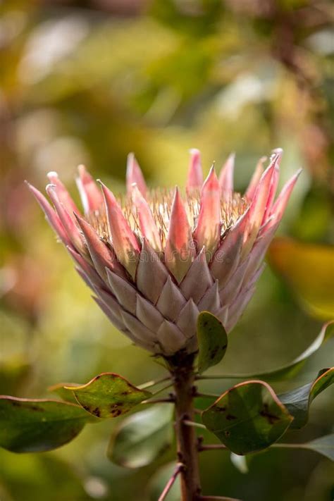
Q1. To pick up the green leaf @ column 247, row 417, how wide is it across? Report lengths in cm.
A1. 5.0

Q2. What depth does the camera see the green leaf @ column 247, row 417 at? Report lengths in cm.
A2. 56.4

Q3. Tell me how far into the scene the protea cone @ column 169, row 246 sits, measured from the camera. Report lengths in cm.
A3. 57.4

